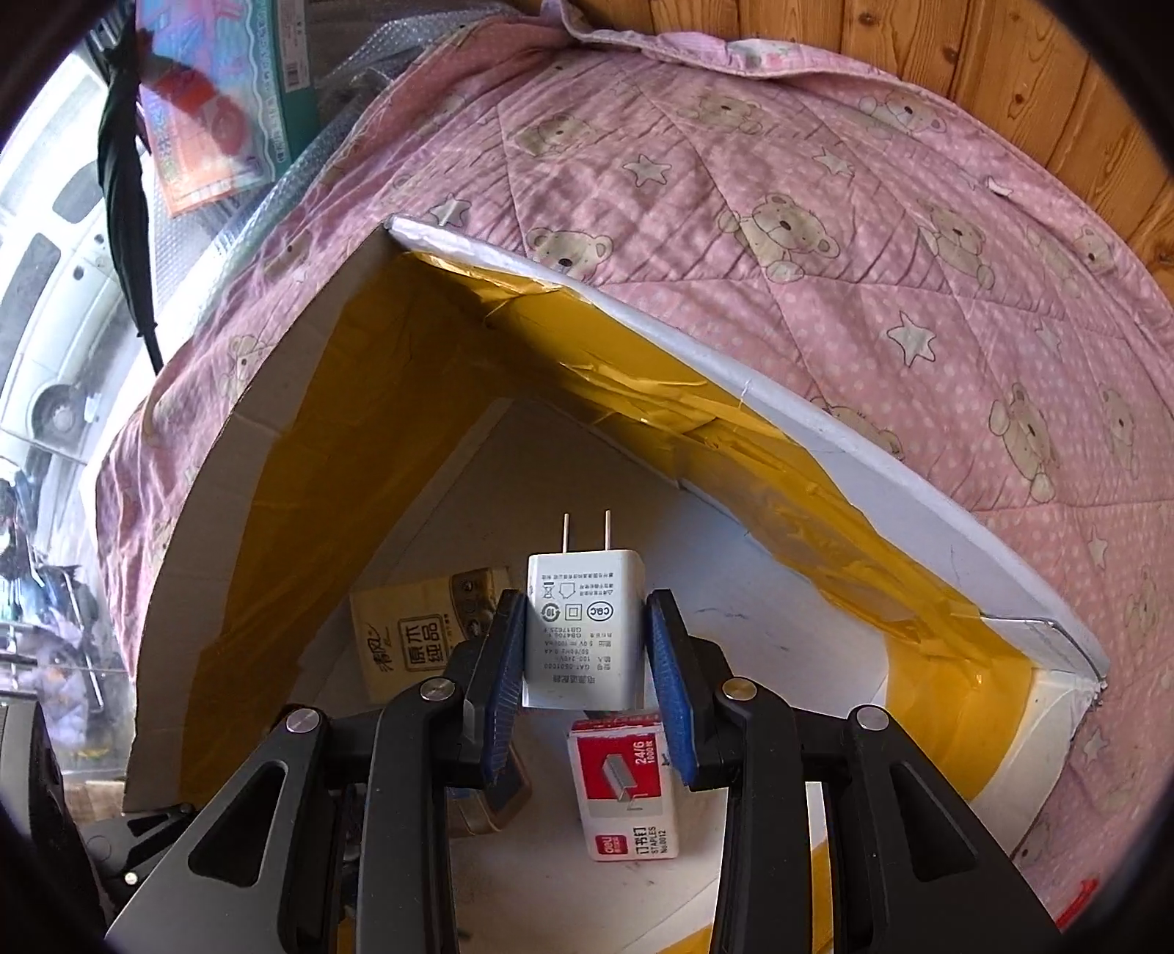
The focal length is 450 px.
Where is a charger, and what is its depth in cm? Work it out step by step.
Position in the image: (584, 631)
Opposite edges: (527, 608), (642, 611)
Size in the image = sqrt((642 - 527)^2 + (611 - 608)^2) = 115 px
Real size: about 3.0 cm
Depth = focal length * real size / size in the image = 450 * 3.0 / 115 = 11.7 cm
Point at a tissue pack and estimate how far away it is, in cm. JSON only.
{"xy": [426, 631], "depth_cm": 17.2}
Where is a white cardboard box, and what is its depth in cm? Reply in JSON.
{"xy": [883, 499], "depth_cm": 7.1}
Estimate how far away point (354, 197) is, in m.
0.301
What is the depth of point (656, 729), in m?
0.144
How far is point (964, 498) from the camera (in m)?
0.156
